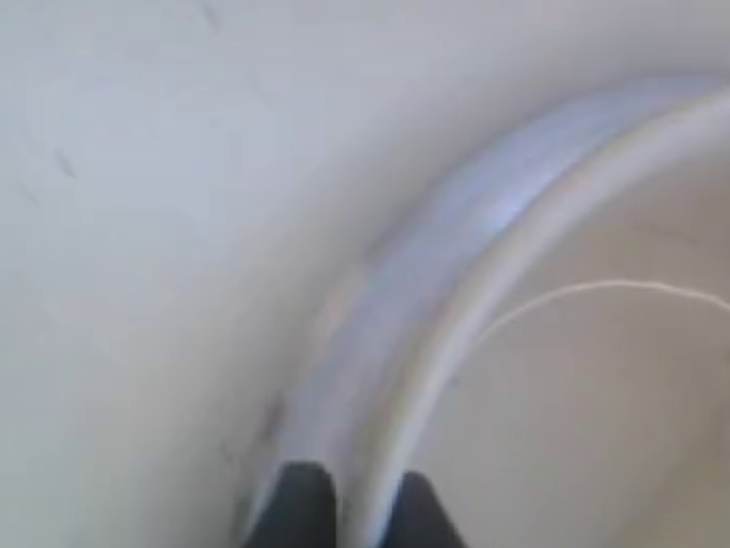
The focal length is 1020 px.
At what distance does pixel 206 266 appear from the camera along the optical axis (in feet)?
0.679

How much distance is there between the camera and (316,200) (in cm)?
22.0

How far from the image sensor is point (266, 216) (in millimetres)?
214

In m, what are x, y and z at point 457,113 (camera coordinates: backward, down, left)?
(-0.233, -0.037, -0.021)

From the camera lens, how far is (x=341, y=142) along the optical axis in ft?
0.728

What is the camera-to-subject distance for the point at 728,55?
0.270 meters

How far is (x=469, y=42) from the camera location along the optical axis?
236 millimetres

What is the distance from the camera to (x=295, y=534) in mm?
98

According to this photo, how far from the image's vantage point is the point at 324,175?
0.221 m

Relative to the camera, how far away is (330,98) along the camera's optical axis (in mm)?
222
